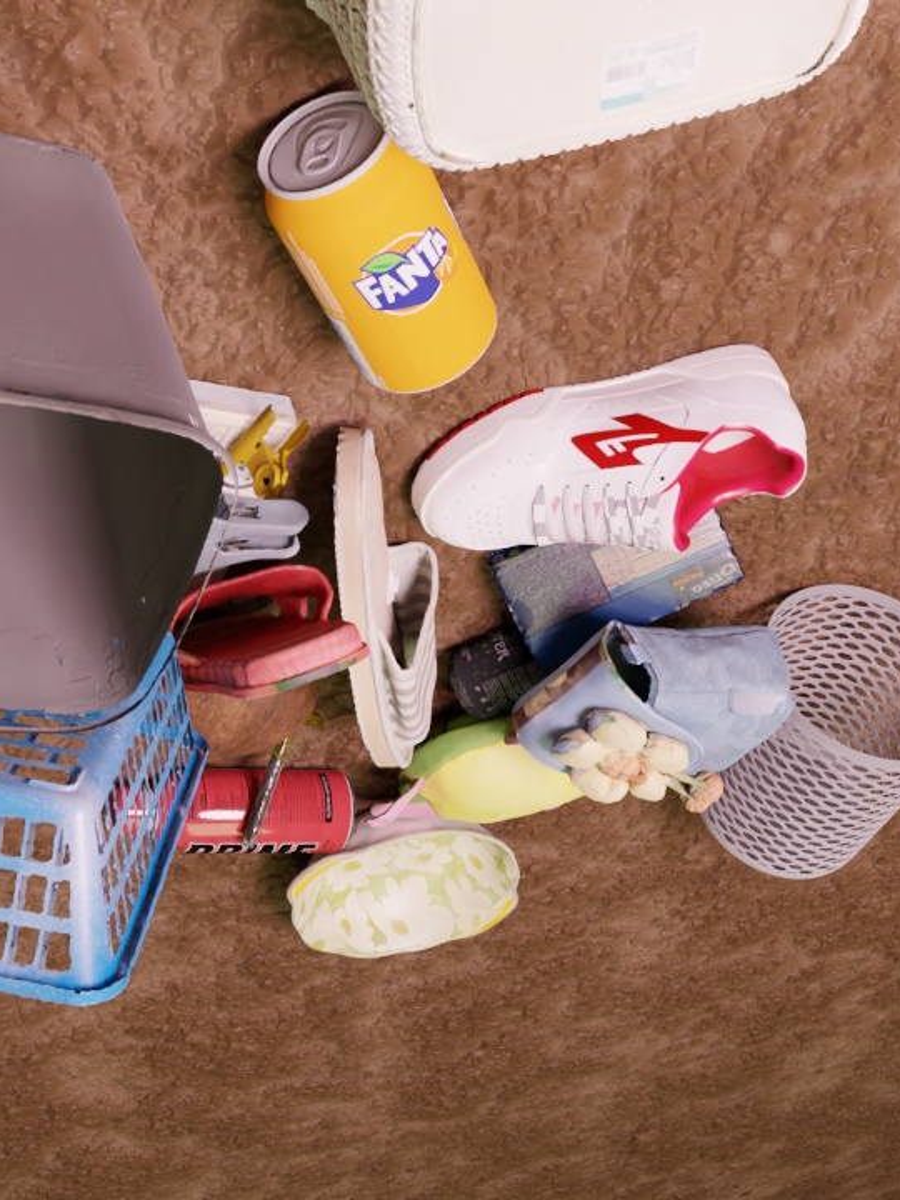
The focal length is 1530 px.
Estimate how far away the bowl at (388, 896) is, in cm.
125.2
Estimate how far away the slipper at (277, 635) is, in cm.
89.3
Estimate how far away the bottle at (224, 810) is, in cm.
112.7
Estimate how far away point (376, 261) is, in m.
0.720
